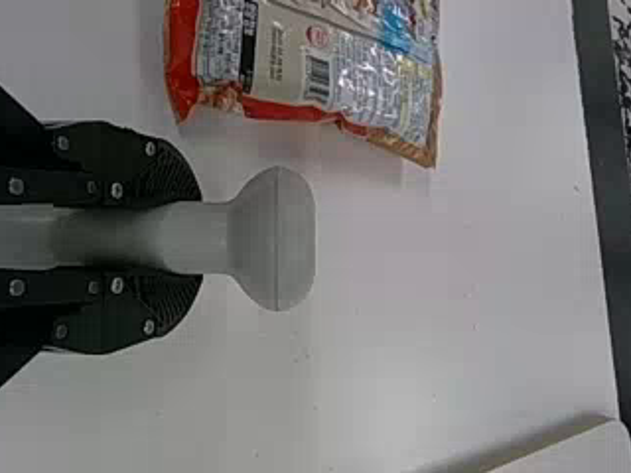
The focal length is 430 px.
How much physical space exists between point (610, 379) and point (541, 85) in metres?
0.34

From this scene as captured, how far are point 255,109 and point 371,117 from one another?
78 millimetres

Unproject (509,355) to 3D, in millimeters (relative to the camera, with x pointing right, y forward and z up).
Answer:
(180, 387, -111)

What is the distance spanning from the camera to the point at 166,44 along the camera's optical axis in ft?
0.86

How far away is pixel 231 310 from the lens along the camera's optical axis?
276 mm

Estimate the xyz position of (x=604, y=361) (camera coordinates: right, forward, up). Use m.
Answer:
(0.318, 0.454, -0.138)

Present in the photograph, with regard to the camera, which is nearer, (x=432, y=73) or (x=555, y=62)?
(x=432, y=73)

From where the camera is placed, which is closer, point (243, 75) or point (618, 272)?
point (243, 75)

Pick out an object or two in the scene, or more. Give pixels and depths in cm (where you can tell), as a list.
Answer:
- scanner [277,237]
- bag [326,69]: 27.2 cm

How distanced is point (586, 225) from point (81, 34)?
0.51m

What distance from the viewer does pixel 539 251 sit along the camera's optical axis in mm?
426

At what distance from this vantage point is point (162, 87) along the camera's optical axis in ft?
0.89

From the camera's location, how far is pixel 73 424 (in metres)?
0.23

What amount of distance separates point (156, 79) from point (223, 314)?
0.15 m

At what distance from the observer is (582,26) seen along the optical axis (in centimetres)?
195.3

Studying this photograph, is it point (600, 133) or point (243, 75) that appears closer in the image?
point (243, 75)

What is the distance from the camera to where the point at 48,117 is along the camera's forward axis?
0.24 m

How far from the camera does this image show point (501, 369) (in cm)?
38.1
